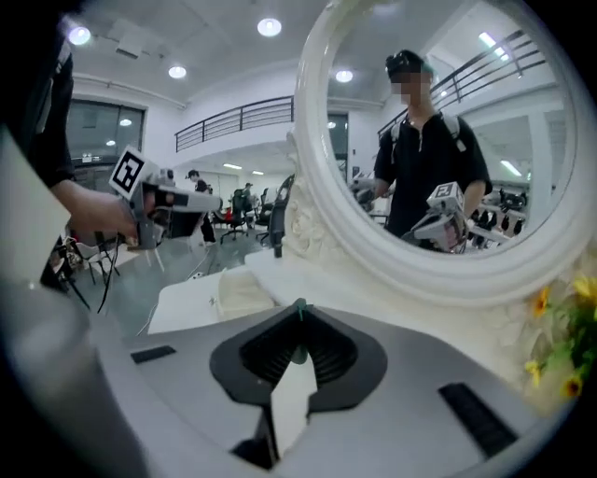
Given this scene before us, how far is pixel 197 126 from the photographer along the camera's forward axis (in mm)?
3198

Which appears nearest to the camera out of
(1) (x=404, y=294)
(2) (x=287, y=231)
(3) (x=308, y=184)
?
(1) (x=404, y=294)

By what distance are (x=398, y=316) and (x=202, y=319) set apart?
0.41m

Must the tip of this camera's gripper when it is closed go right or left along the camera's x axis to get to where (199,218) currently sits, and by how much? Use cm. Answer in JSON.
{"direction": "left", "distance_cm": 17.9}

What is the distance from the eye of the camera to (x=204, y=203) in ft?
0.65

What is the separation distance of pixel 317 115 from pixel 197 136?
214.42 inches

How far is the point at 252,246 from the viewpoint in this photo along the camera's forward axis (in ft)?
9.37

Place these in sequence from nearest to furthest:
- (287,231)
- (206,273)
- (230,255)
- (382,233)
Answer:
1. (382,233)
2. (287,231)
3. (206,273)
4. (230,255)

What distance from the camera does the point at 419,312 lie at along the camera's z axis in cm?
16.1

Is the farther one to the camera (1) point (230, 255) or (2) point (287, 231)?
(1) point (230, 255)

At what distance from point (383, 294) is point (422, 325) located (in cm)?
8.0

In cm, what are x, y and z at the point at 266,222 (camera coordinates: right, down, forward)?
(-81.3, -33.0, 308.1)

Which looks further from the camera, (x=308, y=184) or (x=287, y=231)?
(x=287, y=231)

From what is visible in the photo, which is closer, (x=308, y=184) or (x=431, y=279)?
(x=431, y=279)

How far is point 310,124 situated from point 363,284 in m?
0.34

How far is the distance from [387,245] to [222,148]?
15.778ft

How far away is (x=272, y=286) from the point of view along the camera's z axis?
0.28 metres

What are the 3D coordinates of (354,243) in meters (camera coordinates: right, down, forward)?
(0.087, 0.010, 0.229)

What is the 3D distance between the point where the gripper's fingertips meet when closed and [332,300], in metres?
0.16

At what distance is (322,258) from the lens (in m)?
0.32

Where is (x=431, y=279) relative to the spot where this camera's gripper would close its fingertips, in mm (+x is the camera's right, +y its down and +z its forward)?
(172, 1, 34)

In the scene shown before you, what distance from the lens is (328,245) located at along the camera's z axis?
0.976 feet

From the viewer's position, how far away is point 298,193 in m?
0.34

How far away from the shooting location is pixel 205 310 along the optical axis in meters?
0.30

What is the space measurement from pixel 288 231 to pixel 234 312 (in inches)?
9.63

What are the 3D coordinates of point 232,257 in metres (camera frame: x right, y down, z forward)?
(-1.271, 0.358, 2.397)

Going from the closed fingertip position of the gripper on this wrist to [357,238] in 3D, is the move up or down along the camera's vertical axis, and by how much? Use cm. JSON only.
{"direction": "up", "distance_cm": 5.1}
